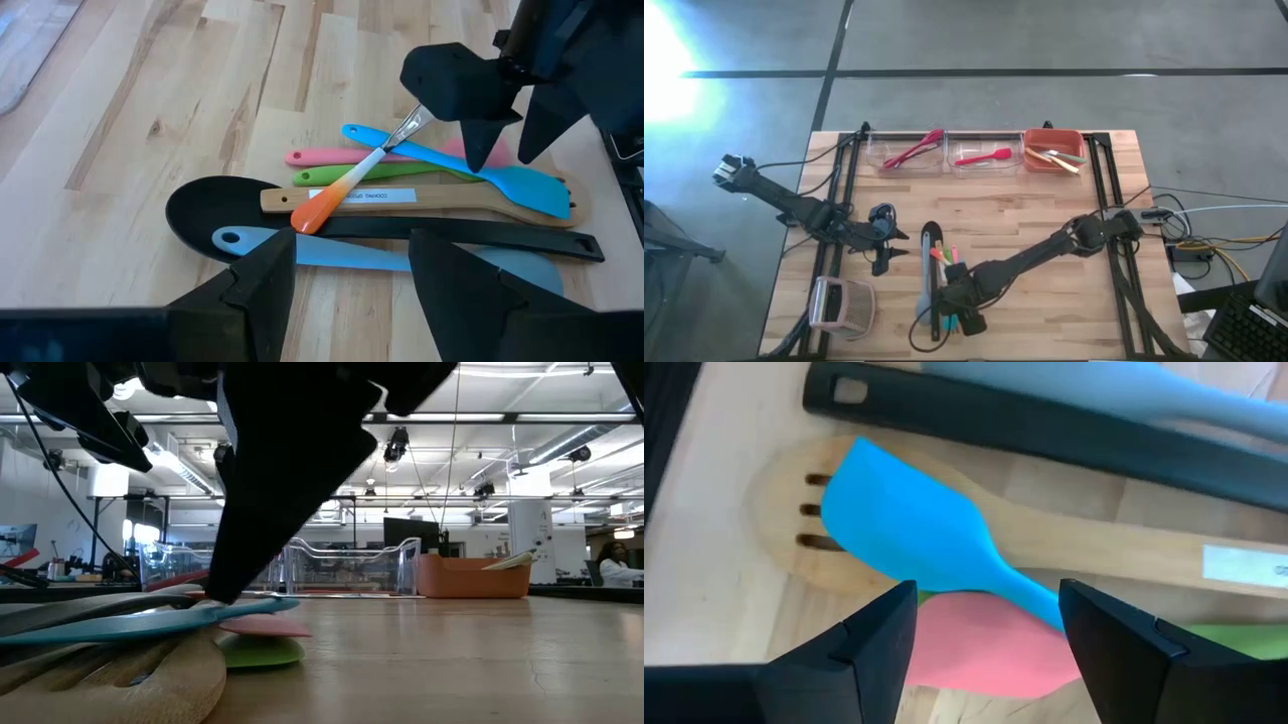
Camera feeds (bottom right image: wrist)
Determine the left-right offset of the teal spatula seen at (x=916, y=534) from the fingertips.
Approximately 1.0 inches left.
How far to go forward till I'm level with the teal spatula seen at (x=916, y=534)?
0.3 inches ahead.
